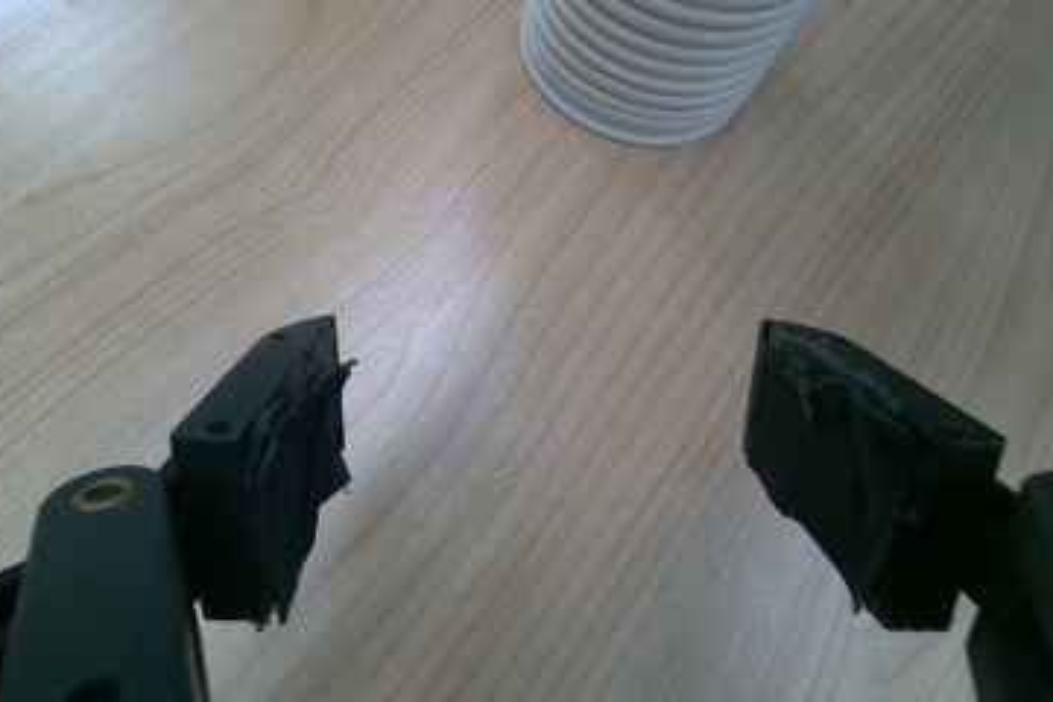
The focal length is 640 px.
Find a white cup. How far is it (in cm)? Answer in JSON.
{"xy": [647, 65], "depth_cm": 15.7}
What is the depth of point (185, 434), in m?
0.068
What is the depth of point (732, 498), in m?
0.149
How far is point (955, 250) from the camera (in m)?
0.184
